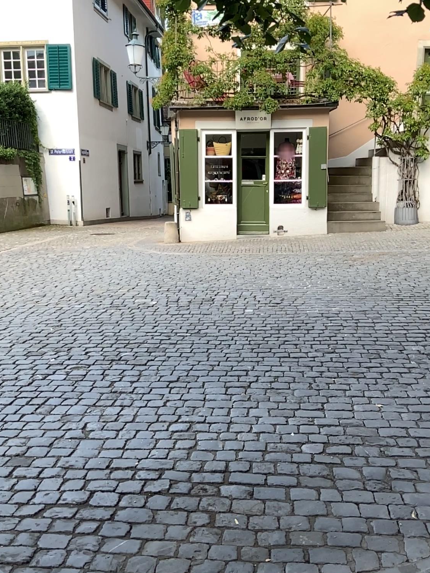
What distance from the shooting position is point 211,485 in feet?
10.3

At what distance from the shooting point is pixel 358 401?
4166 millimetres

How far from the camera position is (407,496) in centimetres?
299

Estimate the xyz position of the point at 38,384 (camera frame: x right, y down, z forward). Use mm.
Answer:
(-1354, 749, 4704)

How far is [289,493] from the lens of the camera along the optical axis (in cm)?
306

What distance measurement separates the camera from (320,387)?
4445mm

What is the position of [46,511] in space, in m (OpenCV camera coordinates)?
(-0.80, 1.07, 2.93)

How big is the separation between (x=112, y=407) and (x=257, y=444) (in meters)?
1.13

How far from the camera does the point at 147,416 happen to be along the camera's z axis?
4039 millimetres

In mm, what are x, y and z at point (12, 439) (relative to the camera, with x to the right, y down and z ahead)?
(-1237, 931, 3747)

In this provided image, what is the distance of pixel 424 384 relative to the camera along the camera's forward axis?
4.41 m

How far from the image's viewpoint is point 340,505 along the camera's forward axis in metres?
2.93

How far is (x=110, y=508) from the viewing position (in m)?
2.94
